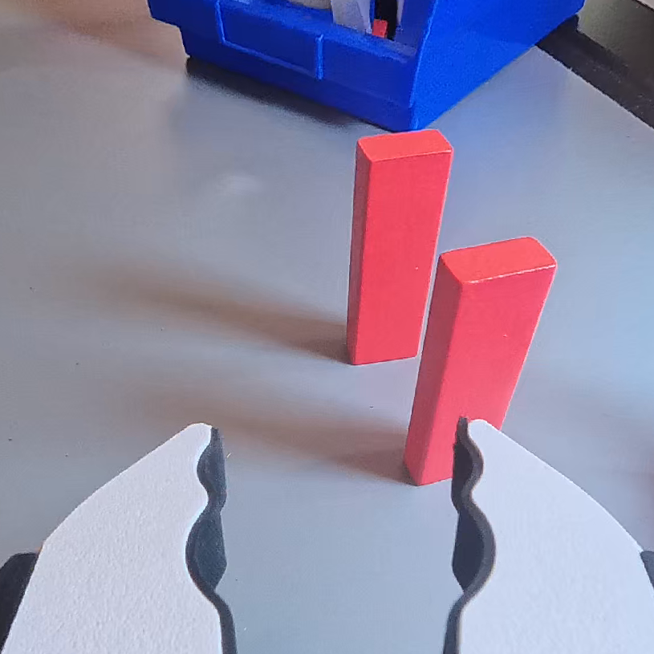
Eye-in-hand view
which farther pixel [117, 631] or the grey desk seen at [71, 167] = the grey desk seen at [71, 167]
farther object (pixel [30, 530] | pixel [517, 204]) = pixel [517, 204]
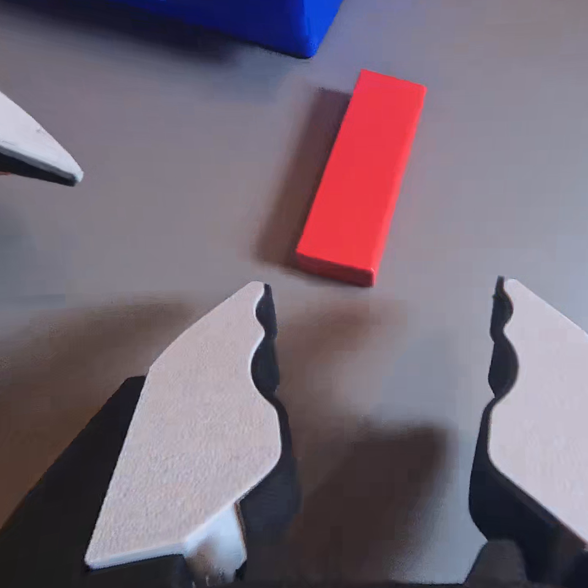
which farther pixel [253, 541] or the red block seen at [366, 178] = the red block seen at [366, 178]
farther object (pixel [539, 75] | pixel [538, 465]) = pixel [539, 75]
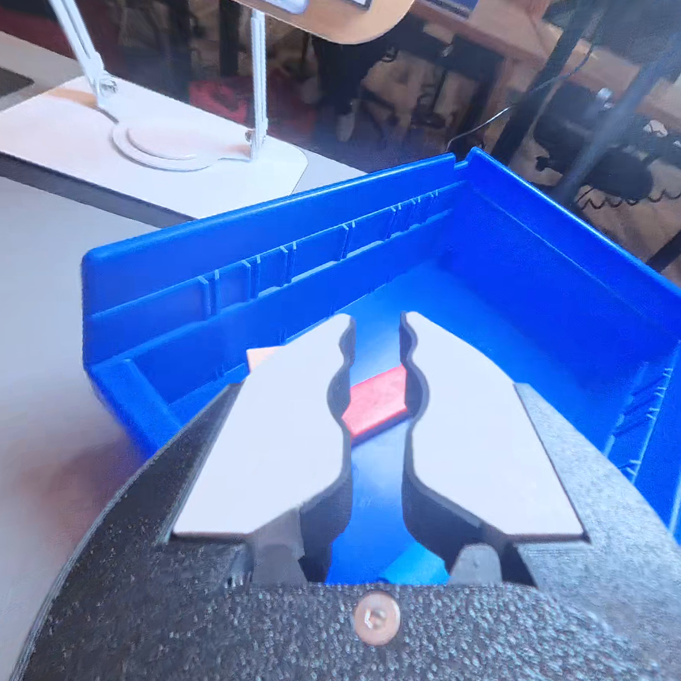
which farther the bin seen at [592, 240] or pixel [476, 358] = the bin seen at [592, 240]
farther object (pixel [148, 2] | pixel [146, 248]) = pixel [148, 2]
